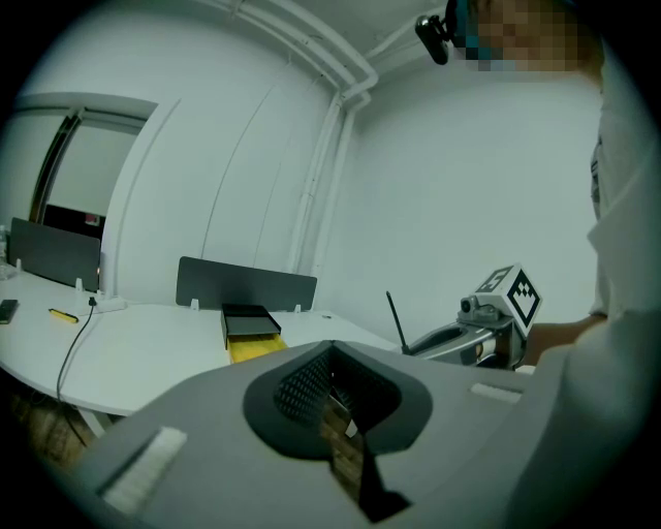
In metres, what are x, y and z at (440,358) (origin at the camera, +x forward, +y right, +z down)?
(0.126, 0.112, 0.097)

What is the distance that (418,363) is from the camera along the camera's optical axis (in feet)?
0.20

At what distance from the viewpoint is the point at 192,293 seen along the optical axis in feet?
1.94

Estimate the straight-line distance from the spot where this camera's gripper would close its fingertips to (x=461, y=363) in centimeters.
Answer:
14.1

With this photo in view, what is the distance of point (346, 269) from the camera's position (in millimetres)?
1170

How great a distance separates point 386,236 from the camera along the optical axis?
100.1 cm

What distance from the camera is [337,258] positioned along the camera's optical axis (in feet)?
4.11

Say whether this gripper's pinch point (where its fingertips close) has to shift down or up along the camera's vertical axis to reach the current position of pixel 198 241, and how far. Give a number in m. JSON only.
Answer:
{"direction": "up", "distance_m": 0.172}

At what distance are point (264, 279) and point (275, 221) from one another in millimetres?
384

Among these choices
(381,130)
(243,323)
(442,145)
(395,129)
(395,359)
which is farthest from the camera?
(381,130)

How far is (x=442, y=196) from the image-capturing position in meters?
0.78

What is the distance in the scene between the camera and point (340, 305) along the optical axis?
1.15 metres

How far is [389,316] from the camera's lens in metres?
0.89

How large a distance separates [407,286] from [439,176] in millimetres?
738

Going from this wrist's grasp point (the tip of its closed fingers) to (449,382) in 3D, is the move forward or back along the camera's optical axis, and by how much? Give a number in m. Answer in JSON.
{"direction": "back", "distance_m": 0.070}

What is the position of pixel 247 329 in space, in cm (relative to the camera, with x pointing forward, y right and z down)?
(50.4, -30.5, 23.9)

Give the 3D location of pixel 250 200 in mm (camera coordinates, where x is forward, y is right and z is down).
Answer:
(835, -482, -376)

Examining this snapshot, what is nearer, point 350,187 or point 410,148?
point 410,148

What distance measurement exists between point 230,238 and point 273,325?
0.56 meters

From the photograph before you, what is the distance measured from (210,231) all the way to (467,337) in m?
1.03

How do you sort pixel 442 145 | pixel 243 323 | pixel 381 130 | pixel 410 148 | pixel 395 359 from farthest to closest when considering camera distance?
pixel 381 130
pixel 410 148
pixel 442 145
pixel 243 323
pixel 395 359

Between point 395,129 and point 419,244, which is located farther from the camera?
point 395,129

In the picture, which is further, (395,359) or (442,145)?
(442,145)

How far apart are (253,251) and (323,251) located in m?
0.48

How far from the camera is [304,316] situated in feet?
3.12

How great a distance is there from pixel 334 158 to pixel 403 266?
1067mm

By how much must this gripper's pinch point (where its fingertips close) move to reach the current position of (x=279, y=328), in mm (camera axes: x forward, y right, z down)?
(458, -210, 199)
